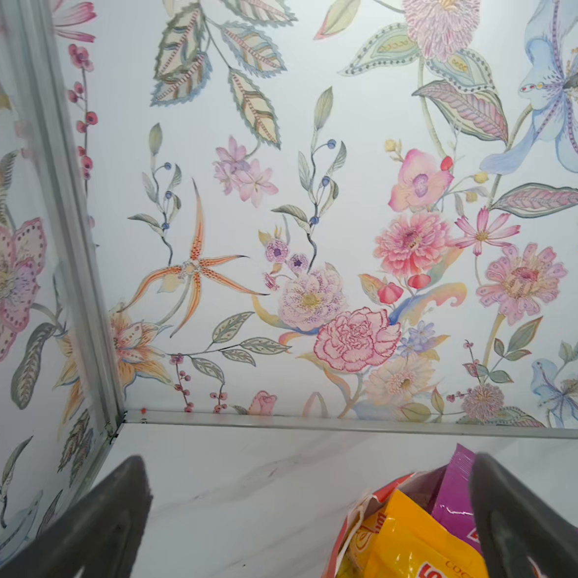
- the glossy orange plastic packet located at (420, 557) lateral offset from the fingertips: Right by 2.8 in
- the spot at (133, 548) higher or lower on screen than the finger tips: Lower
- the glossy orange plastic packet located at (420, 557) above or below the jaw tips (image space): Below
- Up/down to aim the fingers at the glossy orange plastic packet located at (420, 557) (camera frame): Down
